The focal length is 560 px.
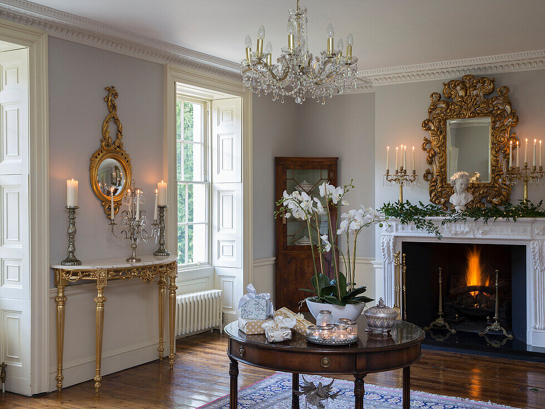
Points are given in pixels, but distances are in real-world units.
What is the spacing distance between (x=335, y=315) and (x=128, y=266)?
2047mm

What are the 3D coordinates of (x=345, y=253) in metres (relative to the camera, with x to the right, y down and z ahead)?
(0.91, 0.61, 7.03)

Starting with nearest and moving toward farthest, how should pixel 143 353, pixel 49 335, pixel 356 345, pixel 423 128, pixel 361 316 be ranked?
pixel 356 345 < pixel 361 316 < pixel 49 335 < pixel 143 353 < pixel 423 128

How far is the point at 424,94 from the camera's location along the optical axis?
647cm

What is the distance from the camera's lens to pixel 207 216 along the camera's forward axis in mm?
6804

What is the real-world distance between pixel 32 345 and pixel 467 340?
4.23 m

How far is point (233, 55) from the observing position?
5.90 m

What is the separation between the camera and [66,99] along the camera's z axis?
4648mm

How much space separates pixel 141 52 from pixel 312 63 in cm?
211

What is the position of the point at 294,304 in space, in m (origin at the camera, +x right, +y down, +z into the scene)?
(0.27, 1.27, 7.09)

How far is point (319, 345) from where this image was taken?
2.93 meters

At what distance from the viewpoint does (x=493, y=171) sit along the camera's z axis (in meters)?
6.06

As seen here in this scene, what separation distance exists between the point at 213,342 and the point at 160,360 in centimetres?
82

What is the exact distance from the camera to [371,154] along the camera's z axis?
701 centimetres

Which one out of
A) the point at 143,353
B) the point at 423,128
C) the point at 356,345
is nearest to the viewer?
the point at 356,345

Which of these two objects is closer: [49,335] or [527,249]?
[49,335]

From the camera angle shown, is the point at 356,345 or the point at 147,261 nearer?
the point at 356,345

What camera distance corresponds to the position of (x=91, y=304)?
15.9ft

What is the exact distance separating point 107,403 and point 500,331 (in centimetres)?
411

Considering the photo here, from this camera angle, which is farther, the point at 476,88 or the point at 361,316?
the point at 476,88

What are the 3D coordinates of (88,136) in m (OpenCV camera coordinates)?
(-1.58, -0.59, 4.85)

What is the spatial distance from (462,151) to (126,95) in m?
3.62

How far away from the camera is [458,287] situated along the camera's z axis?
639 cm
